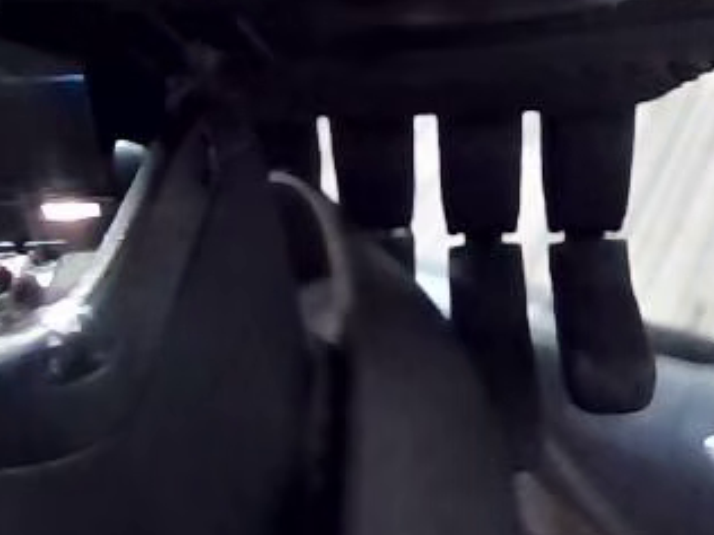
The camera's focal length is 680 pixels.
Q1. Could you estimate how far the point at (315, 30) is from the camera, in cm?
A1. About 6.3 centimeters

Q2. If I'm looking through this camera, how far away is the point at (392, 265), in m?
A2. About 0.088 meters

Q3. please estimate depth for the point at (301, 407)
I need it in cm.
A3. About 7.4 centimeters

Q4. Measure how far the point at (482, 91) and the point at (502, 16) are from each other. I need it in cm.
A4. About 1.4 centimeters

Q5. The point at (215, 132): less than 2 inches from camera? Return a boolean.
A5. False

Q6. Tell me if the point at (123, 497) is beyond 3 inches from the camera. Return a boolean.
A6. False

